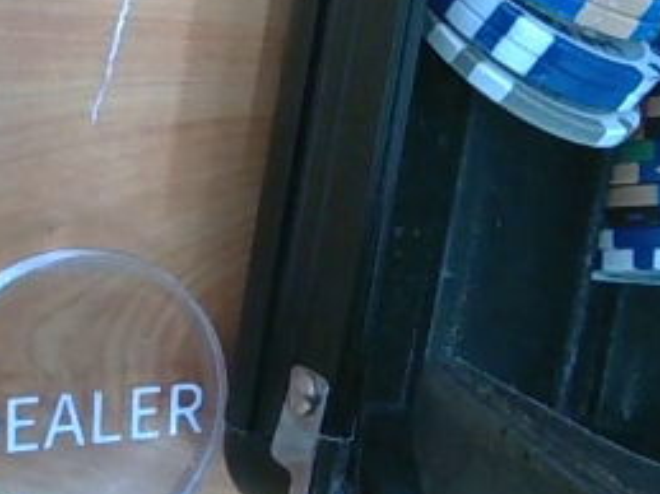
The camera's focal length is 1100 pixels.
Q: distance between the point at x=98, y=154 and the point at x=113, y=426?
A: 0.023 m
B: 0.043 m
B: 0.043 m
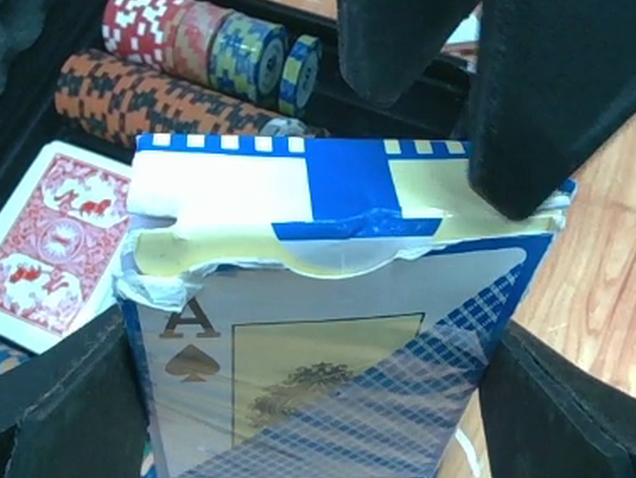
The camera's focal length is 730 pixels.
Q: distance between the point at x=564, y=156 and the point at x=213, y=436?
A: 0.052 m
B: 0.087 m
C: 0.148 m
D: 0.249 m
B: 0.087 m
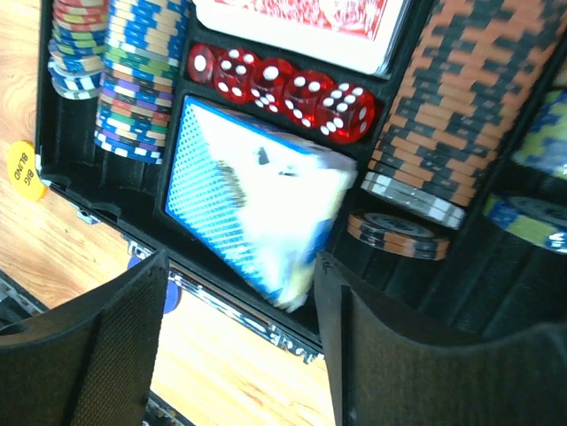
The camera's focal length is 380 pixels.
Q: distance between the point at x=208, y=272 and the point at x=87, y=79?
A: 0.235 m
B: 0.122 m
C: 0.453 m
B: 0.122 m
